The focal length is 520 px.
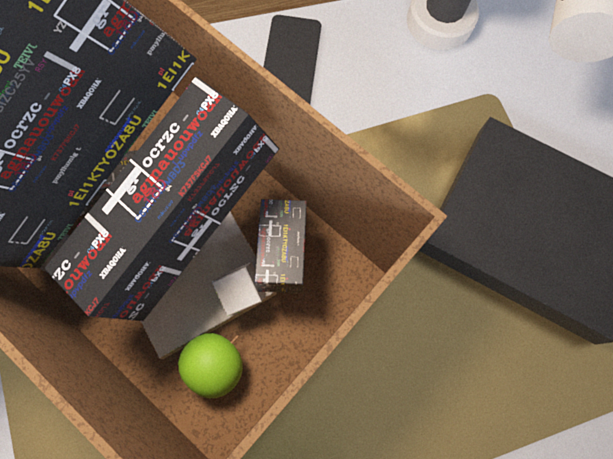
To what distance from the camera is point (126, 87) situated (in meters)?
0.391

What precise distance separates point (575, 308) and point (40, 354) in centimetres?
53.9

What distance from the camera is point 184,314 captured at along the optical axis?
579 mm

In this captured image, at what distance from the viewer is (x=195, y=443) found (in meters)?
0.560

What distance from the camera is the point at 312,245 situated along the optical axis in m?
0.630

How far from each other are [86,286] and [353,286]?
0.311 metres

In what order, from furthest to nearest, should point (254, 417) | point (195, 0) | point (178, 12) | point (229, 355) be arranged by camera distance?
point (195, 0), point (254, 417), point (229, 355), point (178, 12)

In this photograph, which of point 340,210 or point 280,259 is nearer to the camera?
point 280,259

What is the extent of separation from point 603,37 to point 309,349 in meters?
0.442

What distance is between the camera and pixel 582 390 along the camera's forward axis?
0.596m

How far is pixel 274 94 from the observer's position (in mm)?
458

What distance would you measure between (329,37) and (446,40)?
159 mm

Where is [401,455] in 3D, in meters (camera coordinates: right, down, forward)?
(0.105, 0.248, 0.568)

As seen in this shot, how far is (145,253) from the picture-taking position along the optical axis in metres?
0.409

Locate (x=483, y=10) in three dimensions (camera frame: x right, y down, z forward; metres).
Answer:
(0.256, -0.317, 0.748)

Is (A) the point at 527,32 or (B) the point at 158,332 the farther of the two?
(A) the point at 527,32

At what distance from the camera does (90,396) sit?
417 mm
